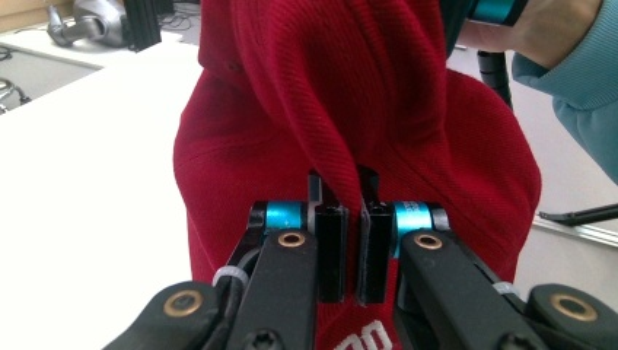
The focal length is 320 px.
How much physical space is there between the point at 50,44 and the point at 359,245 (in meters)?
2.649

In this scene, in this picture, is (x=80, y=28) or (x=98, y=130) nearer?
(x=98, y=130)

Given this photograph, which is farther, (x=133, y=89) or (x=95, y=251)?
(x=133, y=89)

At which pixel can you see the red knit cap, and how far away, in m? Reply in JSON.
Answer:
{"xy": [365, 110], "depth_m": 0.115}

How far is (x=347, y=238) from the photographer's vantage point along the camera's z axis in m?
0.086

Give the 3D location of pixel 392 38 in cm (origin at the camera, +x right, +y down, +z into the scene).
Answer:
(2.8, -4.6, 10.6)

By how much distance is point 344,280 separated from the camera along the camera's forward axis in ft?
0.292

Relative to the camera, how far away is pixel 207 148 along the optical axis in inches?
5.08

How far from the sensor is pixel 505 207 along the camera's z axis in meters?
0.113

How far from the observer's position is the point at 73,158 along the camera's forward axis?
316 millimetres

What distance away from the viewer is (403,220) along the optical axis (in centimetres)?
8.2

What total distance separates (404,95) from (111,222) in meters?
0.255

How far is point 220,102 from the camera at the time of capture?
0.129 meters

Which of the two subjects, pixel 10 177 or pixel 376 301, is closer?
pixel 376 301

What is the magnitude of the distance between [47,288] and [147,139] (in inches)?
7.09

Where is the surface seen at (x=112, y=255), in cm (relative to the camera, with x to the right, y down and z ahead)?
(-14.9, 6.1, 23.8)

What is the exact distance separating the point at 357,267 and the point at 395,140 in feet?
0.193

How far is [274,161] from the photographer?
12.4 cm
